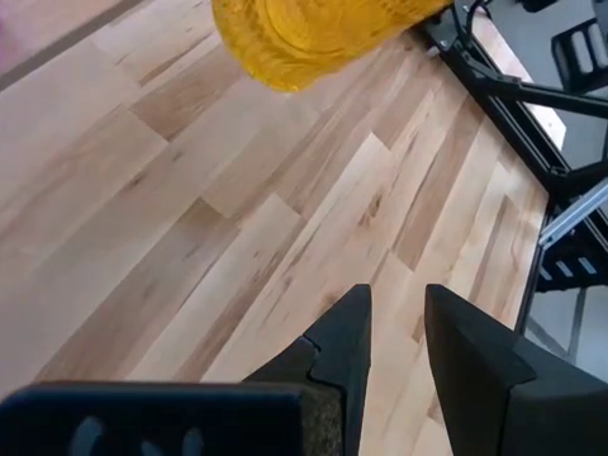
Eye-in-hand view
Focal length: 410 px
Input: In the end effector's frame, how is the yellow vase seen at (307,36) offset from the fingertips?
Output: Left by 1.4 in; up by 2.9 in; forward by 3.7 in
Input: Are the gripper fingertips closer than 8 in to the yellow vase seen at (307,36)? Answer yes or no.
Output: Yes
